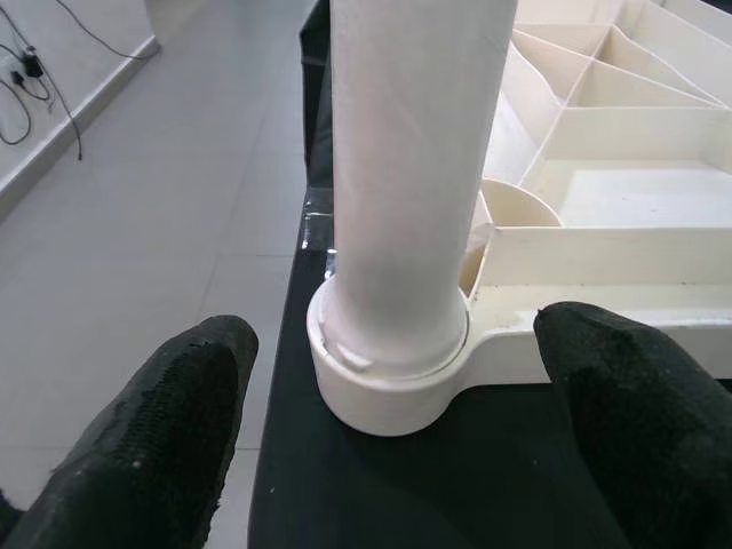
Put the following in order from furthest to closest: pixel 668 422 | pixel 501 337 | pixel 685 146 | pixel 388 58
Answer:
1. pixel 685 146
2. pixel 501 337
3. pixel 388 58
4. pixel 668 422

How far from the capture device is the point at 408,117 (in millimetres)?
116

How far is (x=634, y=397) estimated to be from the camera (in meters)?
0.068

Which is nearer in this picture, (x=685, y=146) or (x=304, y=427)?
(x=304, y=427)

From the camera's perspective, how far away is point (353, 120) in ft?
0.398

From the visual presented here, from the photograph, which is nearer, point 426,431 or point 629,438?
point 629,438

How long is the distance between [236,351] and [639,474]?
0.230 ft

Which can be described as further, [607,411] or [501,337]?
[501,337]

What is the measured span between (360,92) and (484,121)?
3.5cm

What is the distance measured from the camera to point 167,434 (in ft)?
0.209

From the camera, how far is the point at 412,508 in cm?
18.5

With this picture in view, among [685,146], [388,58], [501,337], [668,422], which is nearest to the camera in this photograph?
[668,422]

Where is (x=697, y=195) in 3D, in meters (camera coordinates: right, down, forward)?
(0.191, -0.048, 0.267)

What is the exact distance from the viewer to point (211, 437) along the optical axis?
75 millimetres

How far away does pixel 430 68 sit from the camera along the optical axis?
0.108m

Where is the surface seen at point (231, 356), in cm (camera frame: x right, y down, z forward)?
(-2.6, 1.5, 8.6)

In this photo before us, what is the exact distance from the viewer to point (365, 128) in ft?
0.394

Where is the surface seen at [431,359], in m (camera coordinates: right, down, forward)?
(0.024, 0.031, 0.174)

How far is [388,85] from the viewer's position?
112 millimetres

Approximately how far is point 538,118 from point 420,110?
21.8 centimetres

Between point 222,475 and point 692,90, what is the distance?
1.260 feet

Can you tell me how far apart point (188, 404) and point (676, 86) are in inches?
15.26

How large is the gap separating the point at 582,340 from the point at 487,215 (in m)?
0.125
